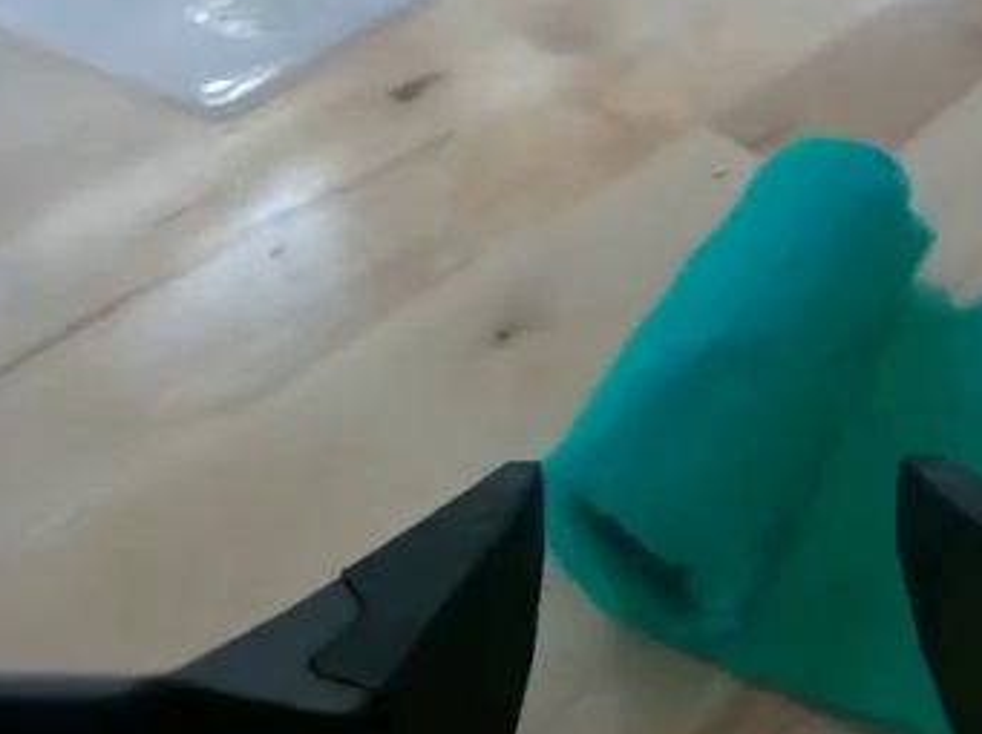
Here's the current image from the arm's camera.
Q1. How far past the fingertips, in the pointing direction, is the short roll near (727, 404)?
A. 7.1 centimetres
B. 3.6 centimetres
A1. B. 3.6 centimetres

